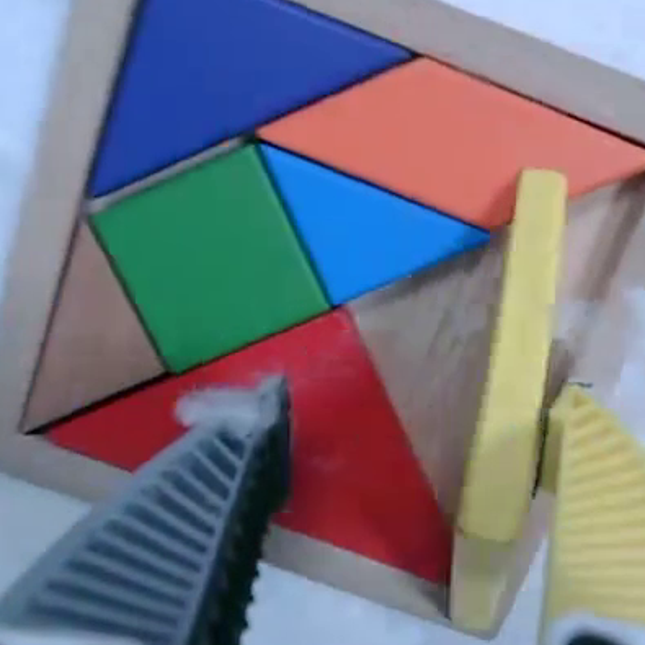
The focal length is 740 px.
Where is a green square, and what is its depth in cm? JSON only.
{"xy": [211, 253], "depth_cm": 14.9}
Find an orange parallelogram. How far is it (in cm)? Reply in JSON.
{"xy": [448, 131], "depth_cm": 14.2}
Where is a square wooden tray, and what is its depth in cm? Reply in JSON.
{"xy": [57, 198], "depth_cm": 15.1}
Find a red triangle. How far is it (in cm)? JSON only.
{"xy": [333, 449], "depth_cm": 15.9}
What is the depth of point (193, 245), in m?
0.15
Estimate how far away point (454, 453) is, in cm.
15.9
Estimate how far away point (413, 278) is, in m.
0.15
